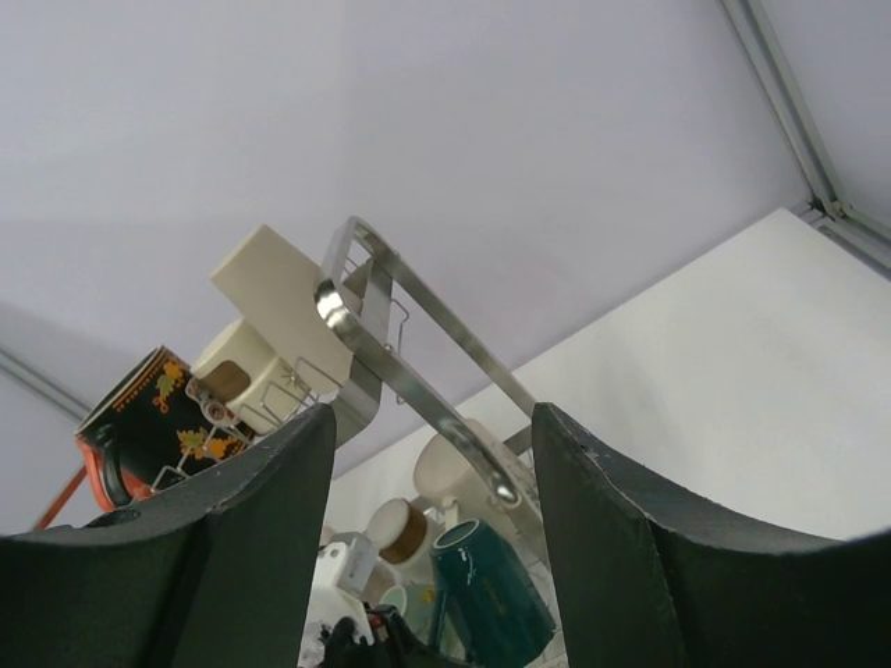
Seen from the wrist camera, the teal mug is offset from the fingertips by 4.5 cm to the right.
